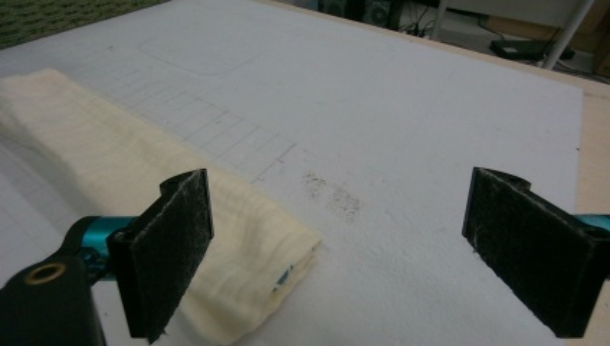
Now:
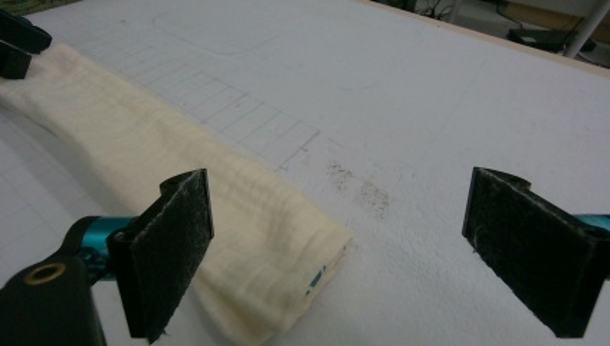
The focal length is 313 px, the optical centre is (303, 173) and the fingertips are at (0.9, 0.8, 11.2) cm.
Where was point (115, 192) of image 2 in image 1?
[99, 207]
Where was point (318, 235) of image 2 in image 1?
[288, 238]
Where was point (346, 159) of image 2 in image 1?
[320, 168]
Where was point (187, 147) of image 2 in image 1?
[168, 163]
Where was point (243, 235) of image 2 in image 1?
[220, 242]
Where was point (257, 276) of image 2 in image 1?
[230, 278]
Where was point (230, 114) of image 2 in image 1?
[211, 131]
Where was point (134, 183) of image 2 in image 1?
[117, 198]
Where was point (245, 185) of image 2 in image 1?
[221, 195]
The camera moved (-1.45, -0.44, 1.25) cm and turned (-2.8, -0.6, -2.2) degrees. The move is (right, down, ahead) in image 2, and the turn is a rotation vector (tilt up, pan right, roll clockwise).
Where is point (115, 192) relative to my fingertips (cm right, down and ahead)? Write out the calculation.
In image 1: (99, 207)
Lens distortion: small
With the camera's turn undone = (99, 207) rotated by (2.8, 0.6, 2.2) degrees = (103, 184)
Parallax in x = 103 − 115 = -12 px
Pixels from centre = 103 − 303 = -200 px
Depth = (focal length × move right − pixels from centre × move ahead) / parallax = (313 × (-1.45) − (-200) × 1.25) / (-12) = (-453.85 − (-250)) / (-12) = -203.85 / (-12) = 17.0 cm
Right of the camera = (x − centre x) × depth / focal length = (115 − 303) × 17.0 / 313 = -10.2 cm
Down from the camera = (y − centre y) × depth / focal length = (192 − 173) × 17.0 / 313 = 1.0 cm
Offset = (right, down, depth) − fingertips = (-10.2, 1.0, 17.0) − (0.9, 0.8, 11.2) = (-11.1, 0.2, 5.8) cm
Between the fingers? no
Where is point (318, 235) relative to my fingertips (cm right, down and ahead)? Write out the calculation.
In image 1: (288, 238)
Lens distortion: small
With the camera's turn undone = (288, 238) rotated by (2.8, 0.6, 2.2) degrees = (289, 222)
Parallax in x = 289 − 318 = -29 px
Pixels from centre = 289 − 303 = -14 px
Depth = (focal length × move right − pixels from centre × move ahead) / parallax = (313 × (-1.45) − (-14) × 1.25) / (-29) = (-453.85 − (-17.5)) / (-29) = -436.35 / (-29) = 15.0 cm
Right of the camera = (x − centre x) × depth / focal length = (318 − 303) × 15.0 / 313 = 0.7 cm
Down from the camera = (y − centre y) × depth / focal length = (235 − 173) × 15.0 / 313 = 3.0 cm
Offset = (right, down, depth) − fingertips = (0.7, 3.0, 15.0) − (0.9, 0.8, 11.2) = (-0.2, 2.2, 3.8) cm
Between the fingers? no
